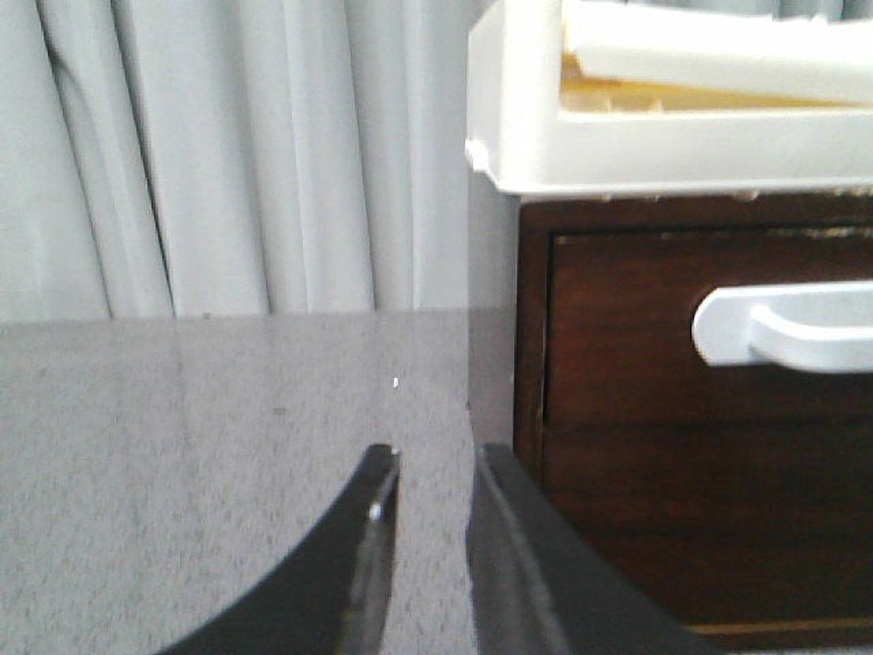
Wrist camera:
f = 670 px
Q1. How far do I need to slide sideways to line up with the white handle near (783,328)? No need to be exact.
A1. 13 cm to the right

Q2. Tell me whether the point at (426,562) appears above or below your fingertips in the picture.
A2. below

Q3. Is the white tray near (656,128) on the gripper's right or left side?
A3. right

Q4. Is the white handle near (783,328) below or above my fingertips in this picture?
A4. above

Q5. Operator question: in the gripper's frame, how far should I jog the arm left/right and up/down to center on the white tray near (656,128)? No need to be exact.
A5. 8 cm to the right, 4 cm up

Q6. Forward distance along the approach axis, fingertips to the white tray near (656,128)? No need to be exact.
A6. approx. 16 cm

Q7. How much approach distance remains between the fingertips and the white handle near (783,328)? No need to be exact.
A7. approx. 13 cm

